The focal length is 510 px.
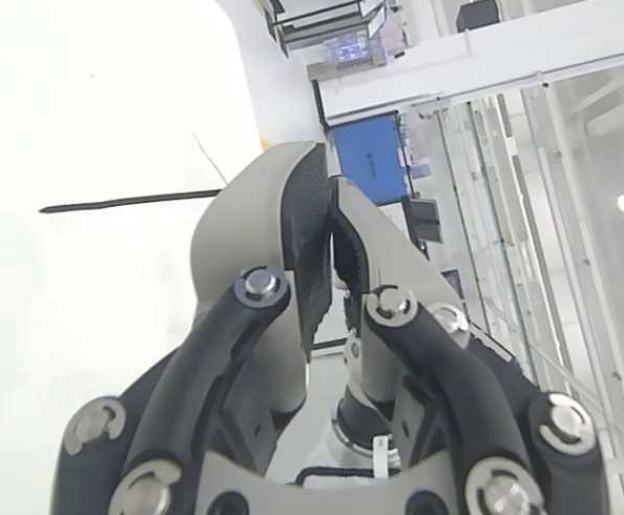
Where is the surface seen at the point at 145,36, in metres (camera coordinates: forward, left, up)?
(0.439, 0.161, 0.211)

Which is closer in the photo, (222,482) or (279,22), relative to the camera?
(222,482)

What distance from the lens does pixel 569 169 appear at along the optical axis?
13.304ft

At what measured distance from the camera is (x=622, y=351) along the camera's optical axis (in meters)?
4.212

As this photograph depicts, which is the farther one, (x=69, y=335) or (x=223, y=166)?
(x=223, y=166)

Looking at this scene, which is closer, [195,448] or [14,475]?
[195,448]

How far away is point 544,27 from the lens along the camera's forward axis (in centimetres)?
276.6

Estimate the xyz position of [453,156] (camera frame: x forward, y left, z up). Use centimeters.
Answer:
(459.8, -138.6, 98.7)

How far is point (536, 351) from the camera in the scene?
4.762m

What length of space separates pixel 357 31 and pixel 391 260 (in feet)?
12.430

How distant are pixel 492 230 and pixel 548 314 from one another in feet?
3.030

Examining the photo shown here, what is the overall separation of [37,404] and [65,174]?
13.5 cm

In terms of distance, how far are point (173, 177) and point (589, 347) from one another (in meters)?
4.718

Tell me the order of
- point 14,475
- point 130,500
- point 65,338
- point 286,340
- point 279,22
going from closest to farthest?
point 130,500 → point 286,340 → point 14,475 → point 65,338 → point 279,22

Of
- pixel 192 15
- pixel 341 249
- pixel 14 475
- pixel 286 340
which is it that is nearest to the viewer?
pixel 286 340

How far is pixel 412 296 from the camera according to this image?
93 mm

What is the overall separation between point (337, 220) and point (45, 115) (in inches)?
10.14

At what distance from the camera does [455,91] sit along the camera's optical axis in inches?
123.60

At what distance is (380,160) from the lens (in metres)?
3.682

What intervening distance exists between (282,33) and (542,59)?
1943mm

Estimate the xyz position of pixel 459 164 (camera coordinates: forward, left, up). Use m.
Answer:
(4.611, -1.448, 0.906)

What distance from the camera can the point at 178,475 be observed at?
0.067 m

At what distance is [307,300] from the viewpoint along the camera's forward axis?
4.57 inches
